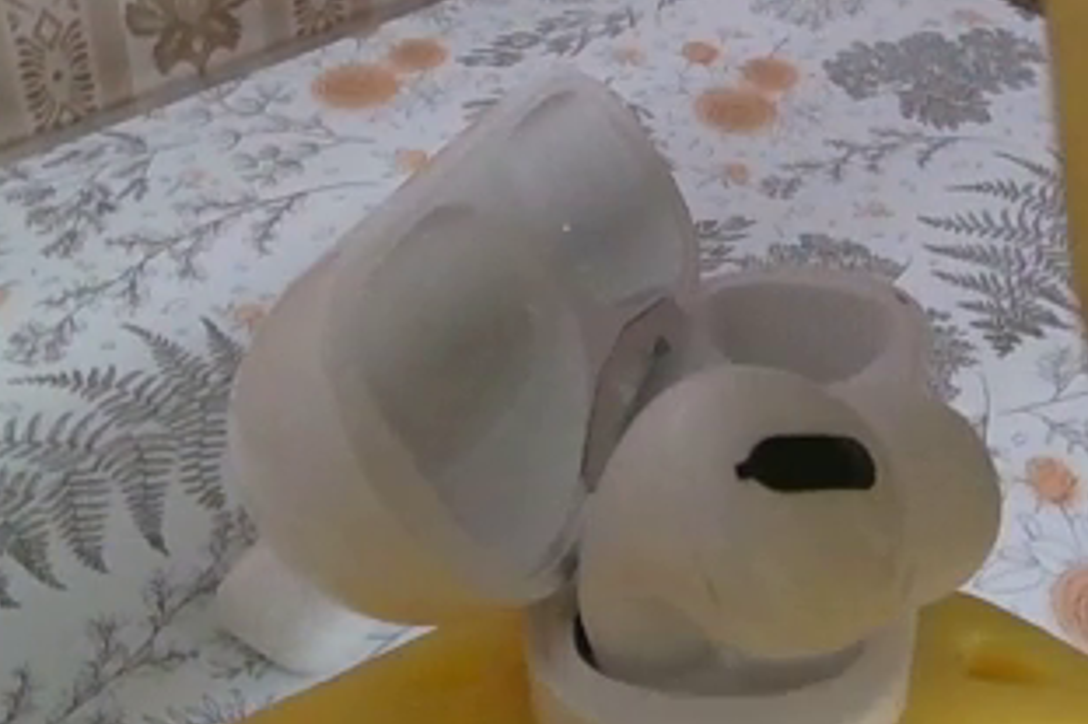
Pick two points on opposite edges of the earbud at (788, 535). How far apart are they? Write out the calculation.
Actual size ≈ 1.5 cm
Edge pixels: (788, 372), (788, 683)
Size in the image = 683 - 372 = 311 px
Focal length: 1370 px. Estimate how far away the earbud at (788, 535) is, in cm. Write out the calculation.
Distance from the camera = focal length × actual size / size in the image = 1370 × 1.5 / 311 = 6.6 cm
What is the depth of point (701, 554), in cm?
6.2
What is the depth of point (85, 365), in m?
0.484
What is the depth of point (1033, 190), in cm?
63.1
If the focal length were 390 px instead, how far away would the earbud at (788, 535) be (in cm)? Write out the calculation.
Distance from the camera = focal length × actual size / size in the image = 390 × 1.5 / 311 = 1.9 cm
